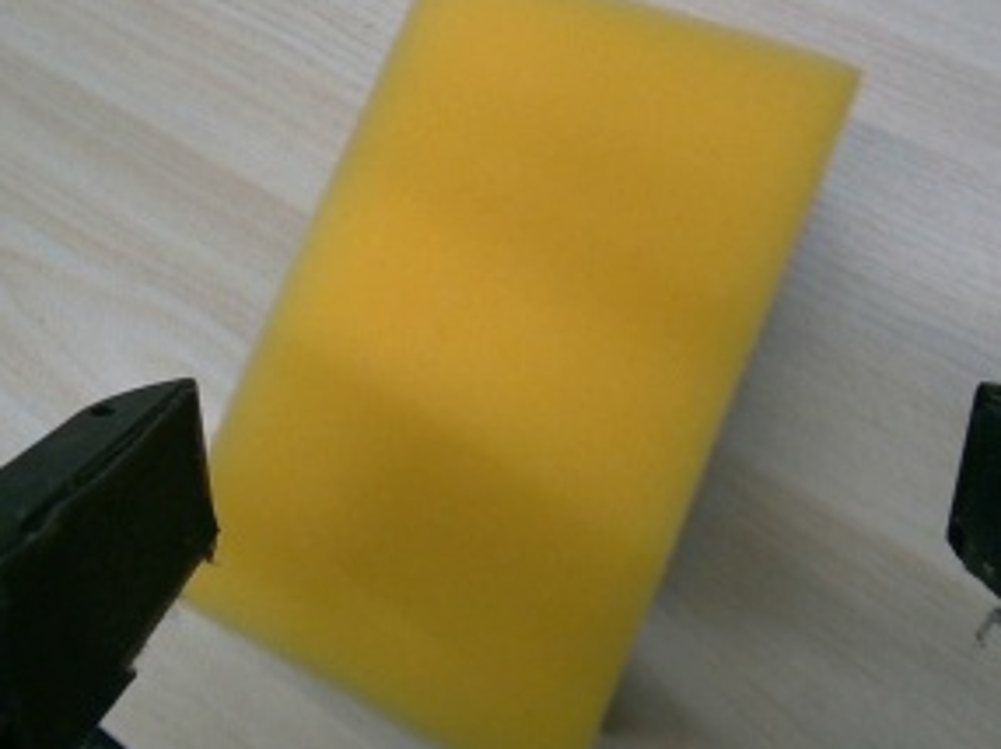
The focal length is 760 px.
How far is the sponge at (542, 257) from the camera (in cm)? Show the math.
Actual size ≈ 10.9 cm
Opposite edges: (361, 695), (645, 10)
Apparent size = √((645 - 361)² + (695 - 10)²) = 742 px
Depth = focal length · actual size / apparent size = 760 · 10.9 / 742 = 11.2 cm
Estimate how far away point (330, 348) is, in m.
0.117
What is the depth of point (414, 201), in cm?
11.7
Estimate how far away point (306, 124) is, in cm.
16.2
